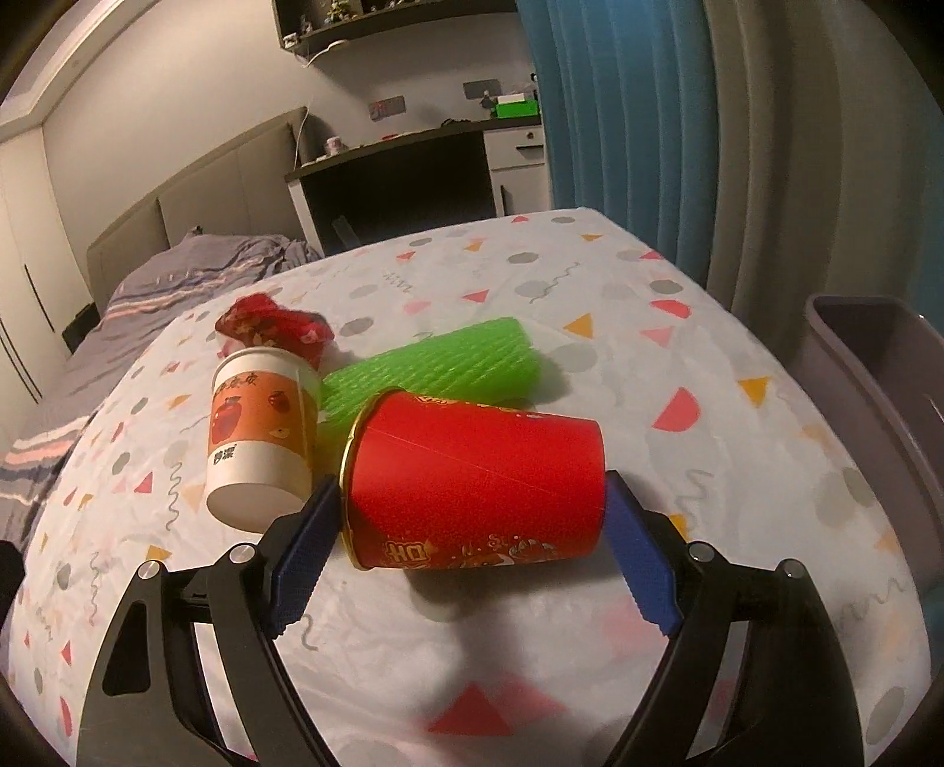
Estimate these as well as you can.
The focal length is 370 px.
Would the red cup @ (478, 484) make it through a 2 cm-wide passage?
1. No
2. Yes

1

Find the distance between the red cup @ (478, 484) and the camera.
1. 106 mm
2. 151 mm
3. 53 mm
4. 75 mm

1

